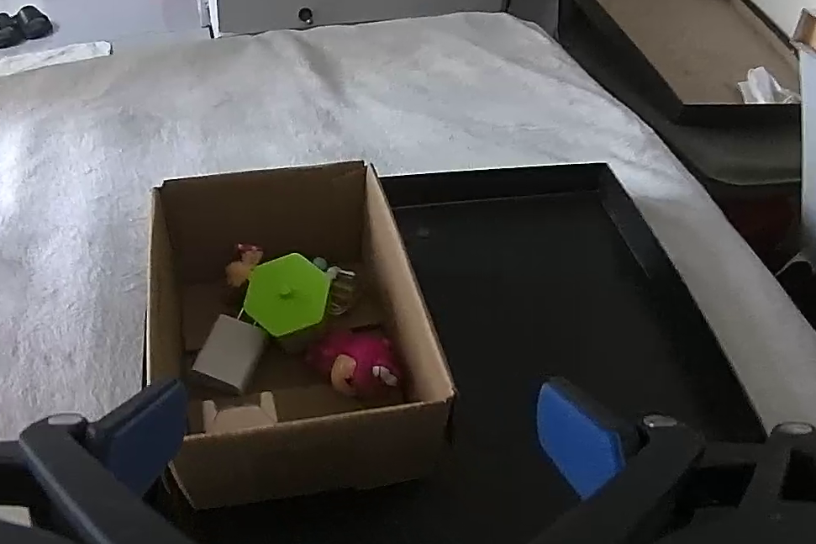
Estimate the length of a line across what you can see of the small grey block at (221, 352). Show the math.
Real size ≈ 3.7 cm
Edges: (203, 345), (256, 367)
Apparent size = √((256 - 203)² + (367 - 345)²) = 57 px
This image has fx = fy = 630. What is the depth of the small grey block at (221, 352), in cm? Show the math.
Distance from the camera = focal length · real size / apparent size = 630 · 3.7 / 57 = 40.9 cm
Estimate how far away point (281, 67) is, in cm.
74.4
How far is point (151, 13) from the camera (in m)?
2.003
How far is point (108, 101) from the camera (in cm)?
68.8
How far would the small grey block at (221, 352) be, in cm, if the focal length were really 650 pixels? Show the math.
Distance from the camera = focal length · real size / apparent size = 650 · 3.7 / 57 = 42.2 cm
